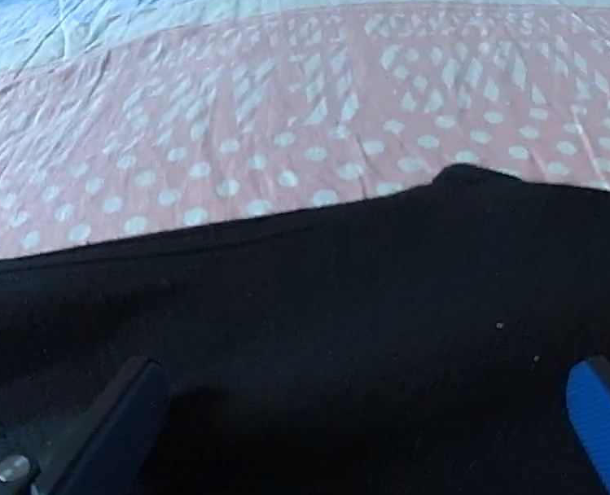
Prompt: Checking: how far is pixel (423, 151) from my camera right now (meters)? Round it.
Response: 0.20 meters

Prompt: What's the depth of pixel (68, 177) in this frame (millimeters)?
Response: 209 millimeters

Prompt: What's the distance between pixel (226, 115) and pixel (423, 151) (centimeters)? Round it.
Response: 10 centimeters

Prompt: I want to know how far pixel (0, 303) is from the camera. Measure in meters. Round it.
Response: 0.13 meters

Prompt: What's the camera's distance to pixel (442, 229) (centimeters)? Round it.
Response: 14 centimeters

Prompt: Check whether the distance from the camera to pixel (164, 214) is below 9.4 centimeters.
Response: Nope

